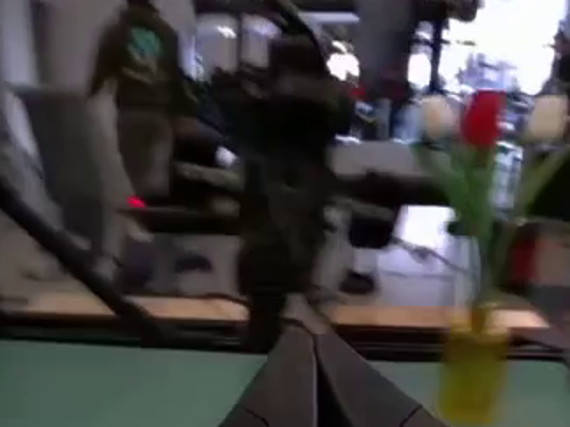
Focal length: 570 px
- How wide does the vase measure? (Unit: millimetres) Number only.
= 63
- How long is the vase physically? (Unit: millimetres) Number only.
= 120
